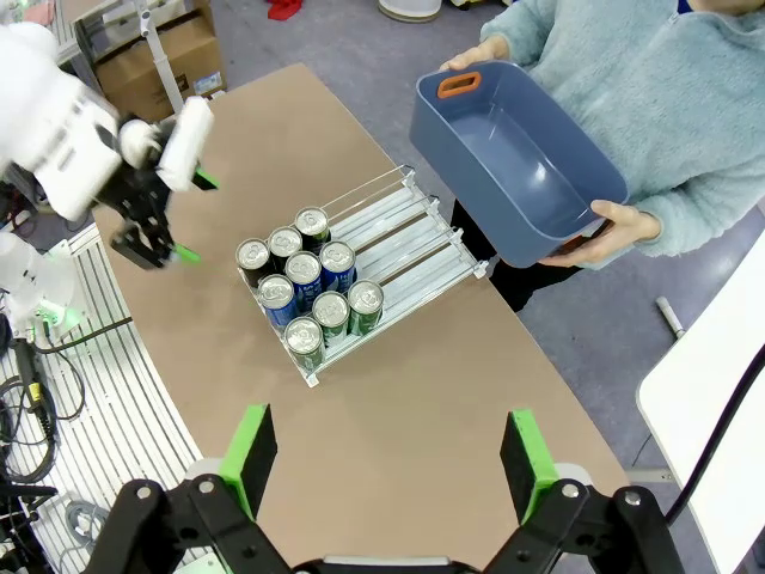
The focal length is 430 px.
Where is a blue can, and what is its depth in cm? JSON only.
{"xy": [338, 257], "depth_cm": 61.9}
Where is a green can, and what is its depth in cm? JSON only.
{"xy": [365, 295], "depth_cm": 60.4}
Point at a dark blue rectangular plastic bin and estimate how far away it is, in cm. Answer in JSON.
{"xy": [524, 170], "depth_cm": 60.5}
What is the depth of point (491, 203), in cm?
50.6
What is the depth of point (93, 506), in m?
0.681
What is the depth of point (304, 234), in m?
0.647
